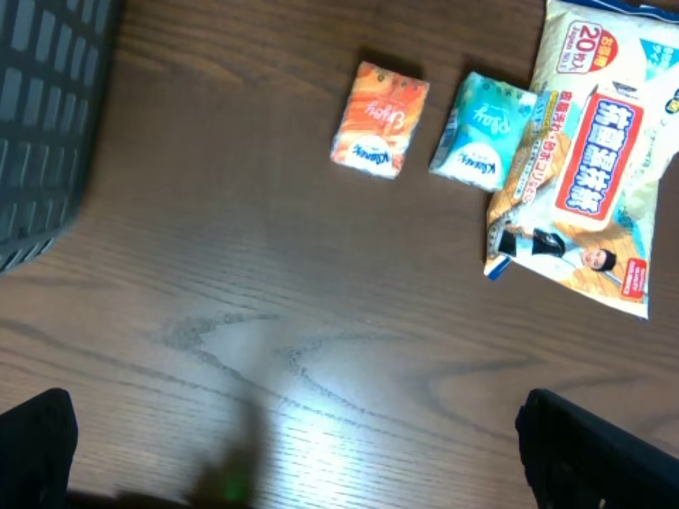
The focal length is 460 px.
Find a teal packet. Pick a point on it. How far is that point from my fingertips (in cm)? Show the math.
Where the fingertips would meet: at (288, 418), depth ≈ 9.5 cm
Teal packet: at (494, 106), depth ≈ 32.5 cm
Forward = object depth - fingertip depth = 32.5 - 9.5 = 23.0 cm
Right of the fingertips ≈ 14.4 cm
Down from the fingertips ≈ -14.0 cm
Straight-line distance = √(forward² + right² + down²) = √(23.0² + 14.4² + (-14.0)²) = 30.5 cm
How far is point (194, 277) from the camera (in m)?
0.387
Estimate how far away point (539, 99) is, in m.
0.328
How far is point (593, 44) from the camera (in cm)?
31.4
